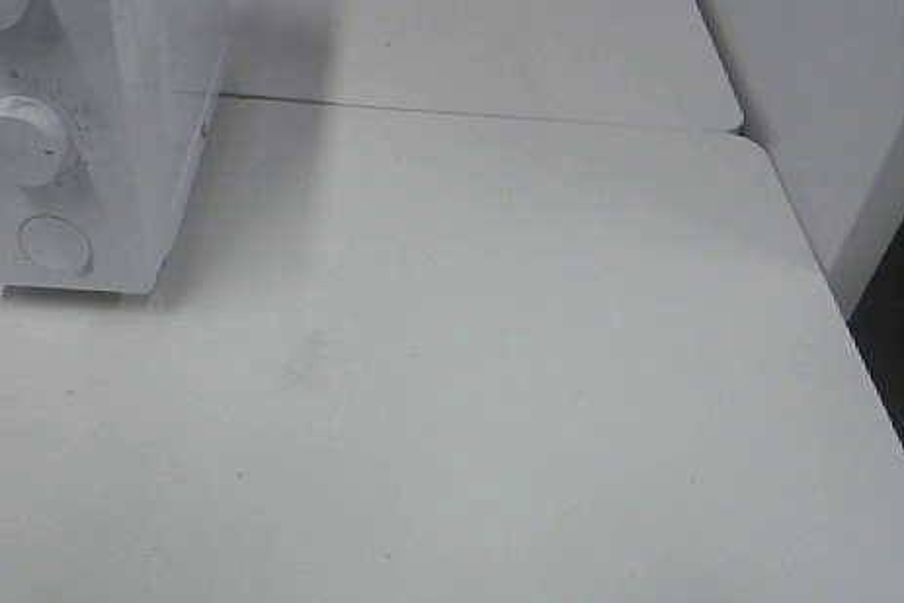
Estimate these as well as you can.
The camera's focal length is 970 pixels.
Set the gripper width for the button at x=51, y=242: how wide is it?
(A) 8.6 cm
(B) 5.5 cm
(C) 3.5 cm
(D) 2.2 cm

C

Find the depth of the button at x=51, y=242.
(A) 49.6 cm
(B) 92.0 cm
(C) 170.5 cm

A

